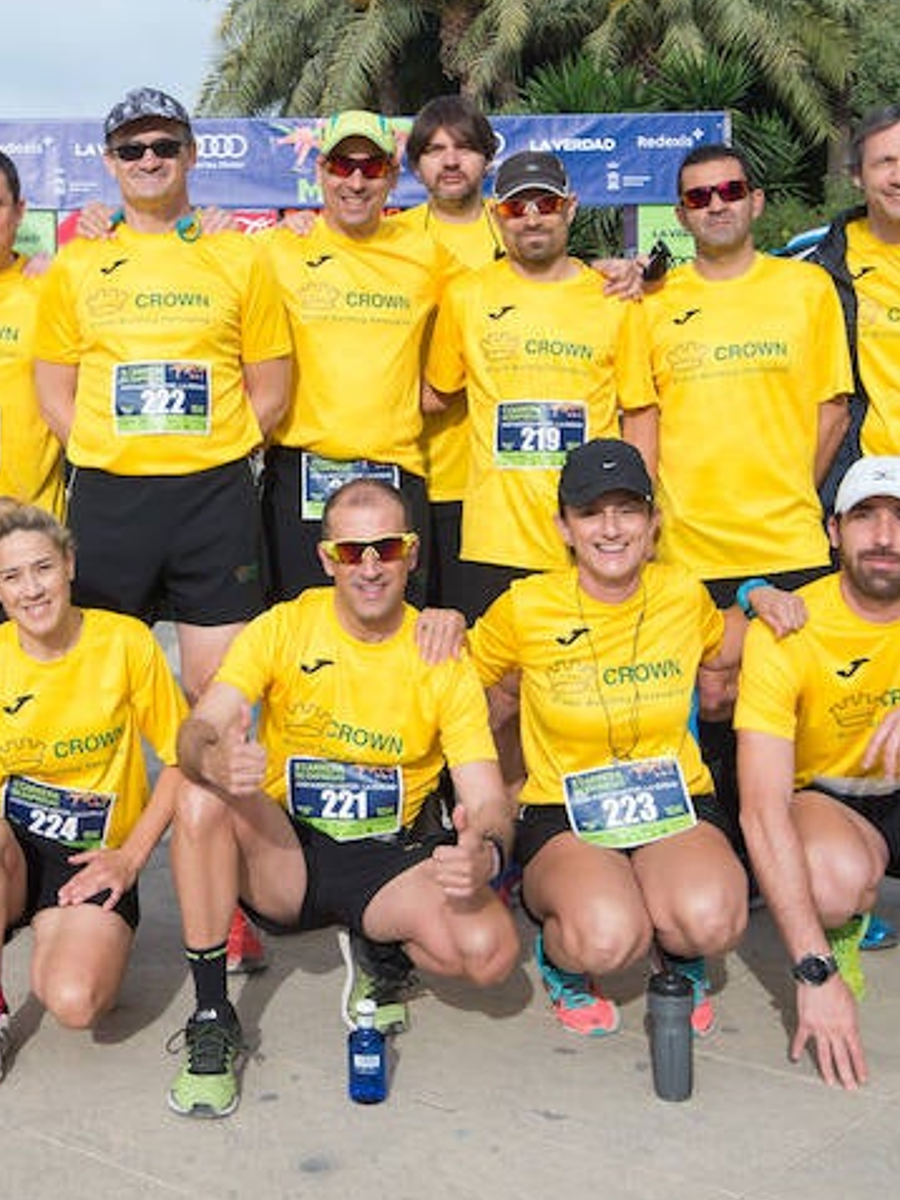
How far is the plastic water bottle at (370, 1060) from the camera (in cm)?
351.2
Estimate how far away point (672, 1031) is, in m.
3.498
